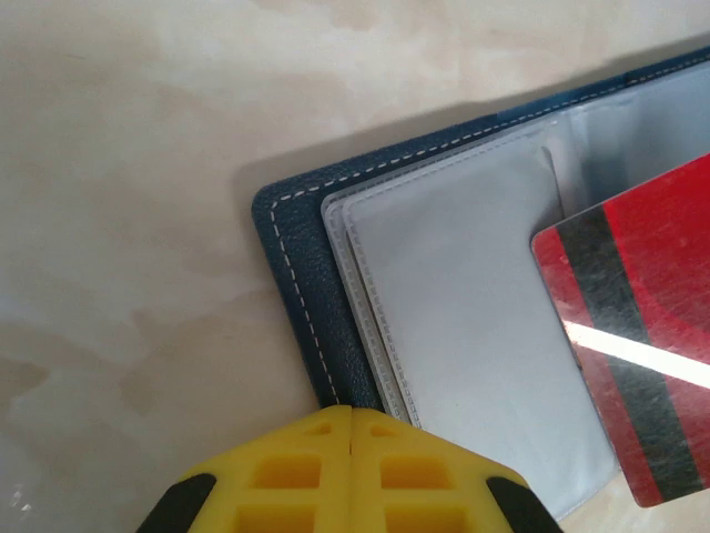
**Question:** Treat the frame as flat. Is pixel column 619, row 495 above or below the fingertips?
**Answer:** below

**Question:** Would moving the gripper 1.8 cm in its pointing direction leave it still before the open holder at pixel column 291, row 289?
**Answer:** no

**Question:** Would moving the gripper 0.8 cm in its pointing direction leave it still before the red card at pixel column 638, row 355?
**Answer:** yes

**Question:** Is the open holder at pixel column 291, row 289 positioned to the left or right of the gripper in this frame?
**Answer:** left

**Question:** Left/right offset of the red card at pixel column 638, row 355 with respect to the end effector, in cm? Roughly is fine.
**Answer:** right 7

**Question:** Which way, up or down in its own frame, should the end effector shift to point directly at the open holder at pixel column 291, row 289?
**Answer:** up

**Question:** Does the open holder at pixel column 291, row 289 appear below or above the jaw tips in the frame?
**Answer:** above

